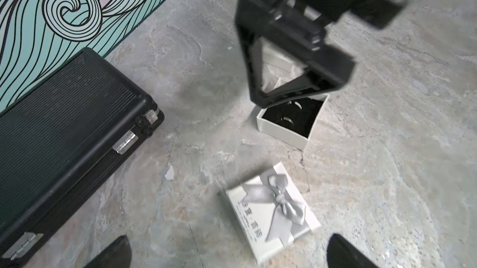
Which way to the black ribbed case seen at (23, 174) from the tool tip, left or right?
left

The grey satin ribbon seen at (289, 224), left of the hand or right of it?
right

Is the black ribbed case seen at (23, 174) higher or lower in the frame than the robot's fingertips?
higher

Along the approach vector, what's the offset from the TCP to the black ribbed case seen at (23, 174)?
146 millimetres

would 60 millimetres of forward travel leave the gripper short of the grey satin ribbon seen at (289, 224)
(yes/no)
yes

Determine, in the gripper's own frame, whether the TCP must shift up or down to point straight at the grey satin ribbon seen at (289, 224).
down

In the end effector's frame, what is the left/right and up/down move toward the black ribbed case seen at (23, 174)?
268 millimetres left, 83 millimetres down

